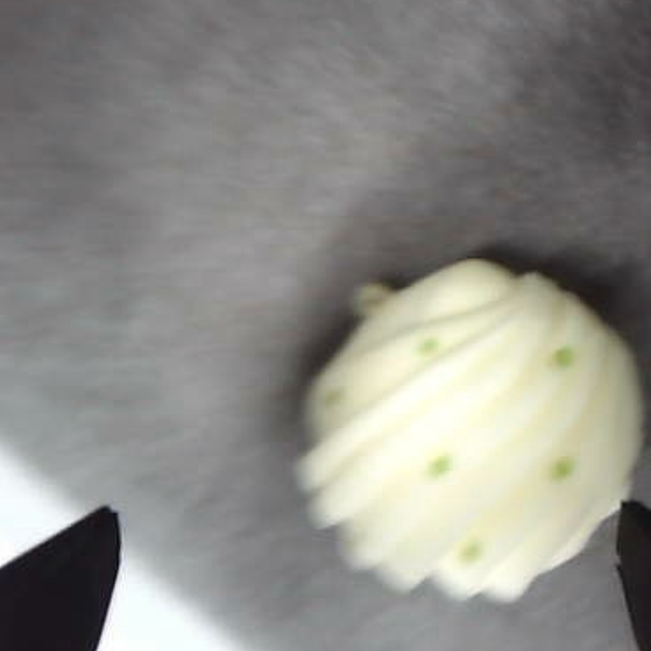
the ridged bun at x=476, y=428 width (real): 55 mm
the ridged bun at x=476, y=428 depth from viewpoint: 121 mm
